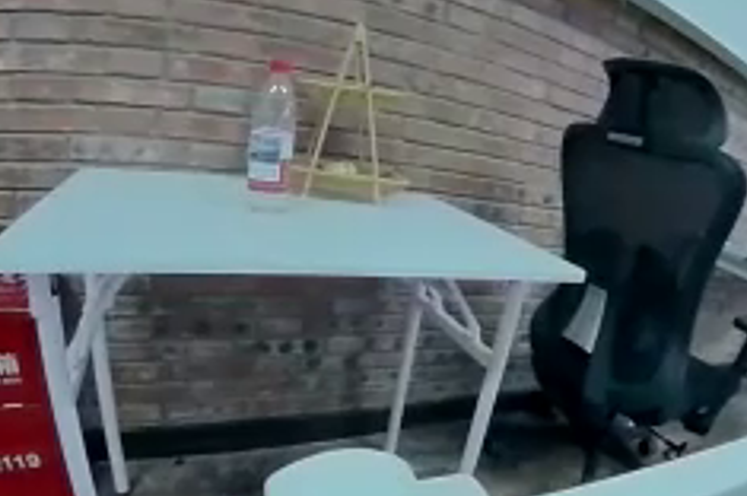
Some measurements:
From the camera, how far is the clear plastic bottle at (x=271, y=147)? 656 mm.
